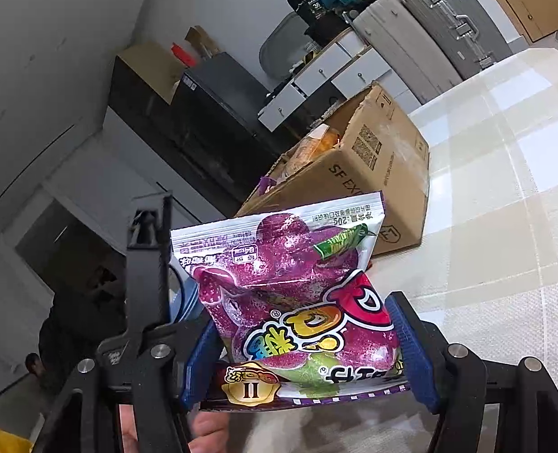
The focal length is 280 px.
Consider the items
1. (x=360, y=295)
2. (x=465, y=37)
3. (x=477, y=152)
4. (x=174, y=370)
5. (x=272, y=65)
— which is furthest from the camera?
(x=272, y=65)

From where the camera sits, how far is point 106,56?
88.31 inches

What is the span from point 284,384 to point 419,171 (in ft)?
0.74

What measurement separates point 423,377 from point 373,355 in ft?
0.07

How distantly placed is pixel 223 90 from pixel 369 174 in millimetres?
2281

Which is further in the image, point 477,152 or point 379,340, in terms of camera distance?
point 477,152

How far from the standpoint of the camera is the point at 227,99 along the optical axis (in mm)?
2096

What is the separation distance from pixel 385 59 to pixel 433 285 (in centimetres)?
158.6

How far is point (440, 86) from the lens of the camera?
1227mm

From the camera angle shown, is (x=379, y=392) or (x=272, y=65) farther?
(x=272, y=65)

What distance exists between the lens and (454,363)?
6.0 centimetres

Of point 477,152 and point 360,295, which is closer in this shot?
point 360,295

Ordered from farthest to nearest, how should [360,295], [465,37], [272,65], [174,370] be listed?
[272,65], [465,37], [360,295], [174,370]

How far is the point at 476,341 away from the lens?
0.10 m

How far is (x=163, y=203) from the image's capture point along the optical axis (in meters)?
0.17

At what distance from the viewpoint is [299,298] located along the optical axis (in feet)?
0.30

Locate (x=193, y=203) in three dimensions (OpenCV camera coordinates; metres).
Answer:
(-1.125, -0.292, 3.491)

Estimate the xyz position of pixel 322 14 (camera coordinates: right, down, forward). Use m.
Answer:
(0.227, -1.298, 1.303)

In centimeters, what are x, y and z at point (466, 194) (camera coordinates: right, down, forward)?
(14.6, -2.6, 18.0)

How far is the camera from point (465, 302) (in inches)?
4.89

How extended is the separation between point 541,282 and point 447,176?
0.487ft

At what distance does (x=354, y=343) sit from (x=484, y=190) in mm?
165

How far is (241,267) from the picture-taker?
0.09 metres
